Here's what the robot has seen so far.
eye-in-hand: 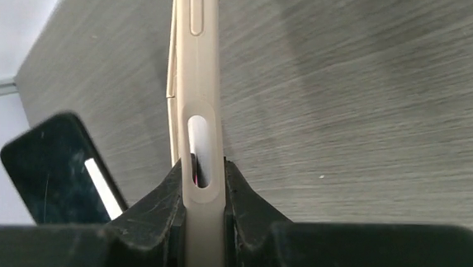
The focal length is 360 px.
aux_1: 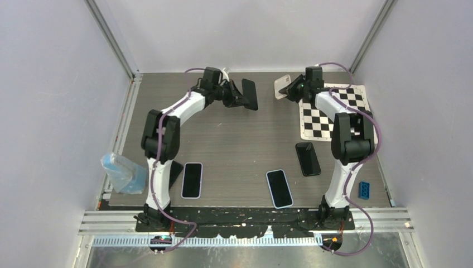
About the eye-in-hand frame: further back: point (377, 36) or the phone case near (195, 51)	point (377, 36)
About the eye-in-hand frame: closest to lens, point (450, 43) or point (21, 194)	point (450, 43)
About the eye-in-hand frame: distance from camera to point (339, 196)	23.6 cm
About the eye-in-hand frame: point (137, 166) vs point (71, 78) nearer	point (137, 166)
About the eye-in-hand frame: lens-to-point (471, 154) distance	17.7 cm
